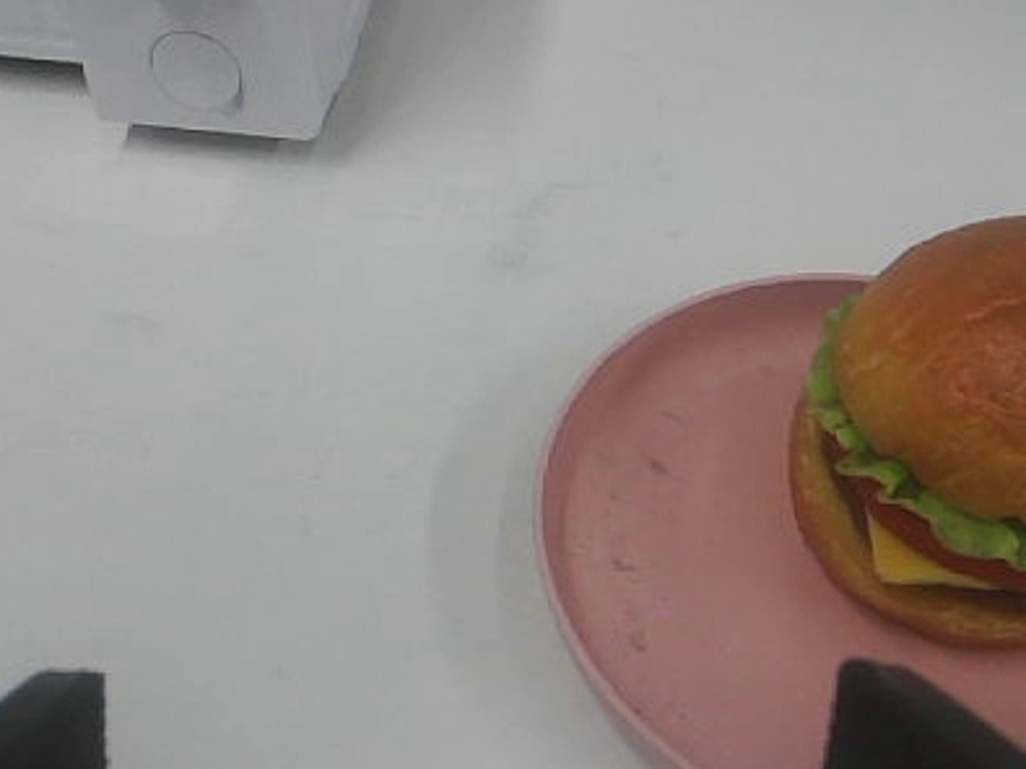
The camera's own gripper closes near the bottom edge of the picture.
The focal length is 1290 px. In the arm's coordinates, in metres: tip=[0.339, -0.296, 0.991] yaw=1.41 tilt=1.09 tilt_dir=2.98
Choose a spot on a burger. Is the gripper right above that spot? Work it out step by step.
Burger: pixel (1019, 424)
Going straight down, the gripper lands: below the picture
Gap right in the picture ≈ 0.148 m
Gap up in the picture ≈ 0.167 m
Picture right, in the arm's axes = (cos(yaw), sin(yaw)) = (cos(1.41), sin(1.41)) = (0.160, 0.987)
Picture up, in the arm's axes = (-sin(yaw), cos(yaw)) = (-0.987, 0.160)
Move = gap right * picture right + gap up * picture up = 0.148 * (0.160, 0.987) + 0.167 * (-0.987, 0.160) = (-0.141, 0.173) m
New position = tip + move = (0.339, -0.296) + (-0.141, 0.173) = (0.198, -0.123) m
Length of the move = sqrt((-0.141)^2 + 0.173^2) = 0.223 m
Lined up (within 0.02 m)? 0.223 >= 0.02, so no
